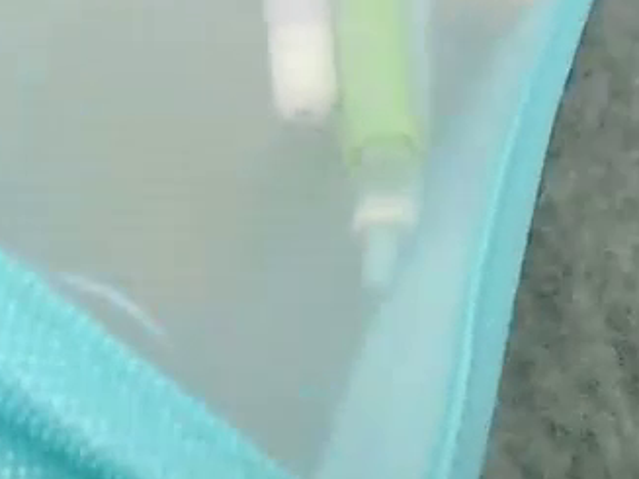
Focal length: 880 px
(1) Depth reading at the stationery @ (376, 88)?
Solution: 18.6 cm from the camera.
(2) Find the distance between the surface at (237, 83) and the camera.
Solution: Roughly 17.9 cm from the viewpoint.
(3) Is the distance from the camera to the surface at (563, 90) smaller than the distance from the camera to the surface at (366, 40)?
Solution: no
(4) Check whether the distance from the camera to the surface at (217, 118) is below 24 cm.
Solution: yes
(5) please estimate depth for the surface at (307, 120)
Solution: I'd say 18.1 cm.
